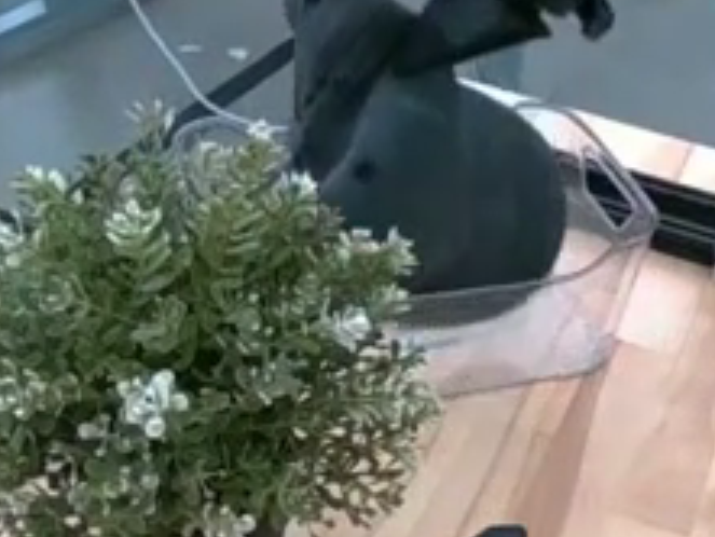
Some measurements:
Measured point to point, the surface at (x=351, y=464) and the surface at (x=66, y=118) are 2.54 meters apart.
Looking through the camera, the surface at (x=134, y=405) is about 0.36 meters away.
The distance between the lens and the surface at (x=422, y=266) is 0.56 meters.
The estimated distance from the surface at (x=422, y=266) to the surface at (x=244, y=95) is 2.48 meters.
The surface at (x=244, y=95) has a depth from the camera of 2.98 meters.
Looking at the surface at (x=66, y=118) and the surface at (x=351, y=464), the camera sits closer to the surface at (x=351, y=464).
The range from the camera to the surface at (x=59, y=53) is 3.11 meters.
